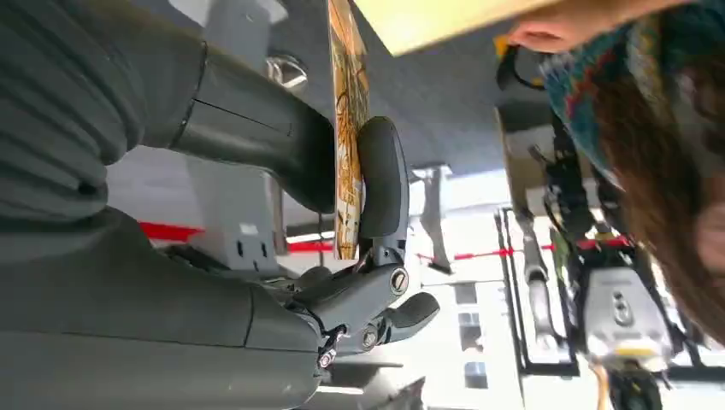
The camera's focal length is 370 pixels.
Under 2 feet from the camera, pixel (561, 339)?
no
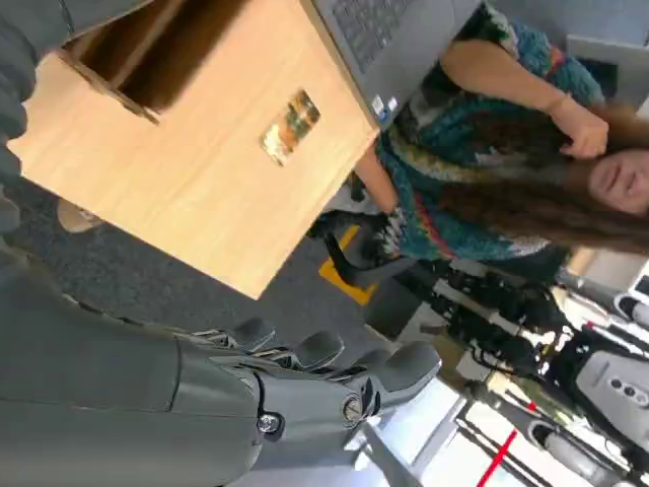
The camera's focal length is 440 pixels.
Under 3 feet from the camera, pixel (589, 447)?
no
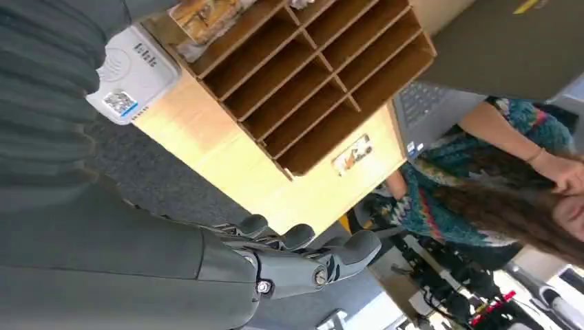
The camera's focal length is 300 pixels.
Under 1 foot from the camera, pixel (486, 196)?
no
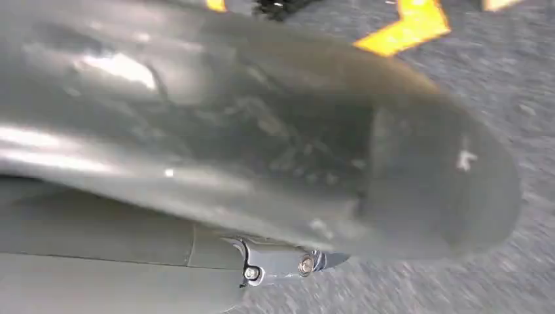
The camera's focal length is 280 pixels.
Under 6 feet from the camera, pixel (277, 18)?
yes
